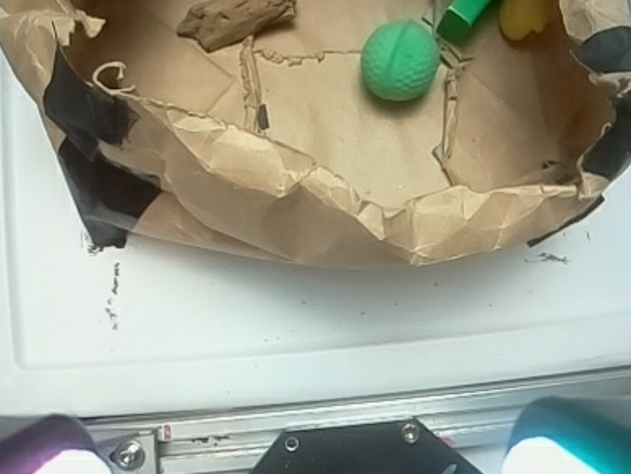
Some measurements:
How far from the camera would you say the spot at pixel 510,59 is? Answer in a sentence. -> The spot at pixel 510,59 appears at a camera distance of 0.303 m.
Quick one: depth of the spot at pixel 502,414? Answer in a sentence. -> The spot at pixel 502,414 is at a depth of 0.281 m.
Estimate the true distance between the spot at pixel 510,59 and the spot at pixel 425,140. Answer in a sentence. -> Taking depth into account, the spot at pixel 510,59 and the spot at pixel 425,140 are 0.067 m apart.
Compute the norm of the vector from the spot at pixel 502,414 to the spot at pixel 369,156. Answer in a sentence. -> The vector from the spot at pixel 502,414 to the spot at pixel 369,156 has a length of 0.156 m.
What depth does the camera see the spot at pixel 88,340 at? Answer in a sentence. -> The camera's distance to the spot at pixel 88,340 comes out to 0.283 m.
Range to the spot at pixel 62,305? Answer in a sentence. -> Measured from the camera, the spot at pixel 62,305 is 0.285 m away.
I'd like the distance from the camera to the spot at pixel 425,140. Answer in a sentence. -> The distance from the camera to the spot at pixel 425,140 is 0.299 m.
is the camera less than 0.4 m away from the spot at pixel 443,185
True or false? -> True
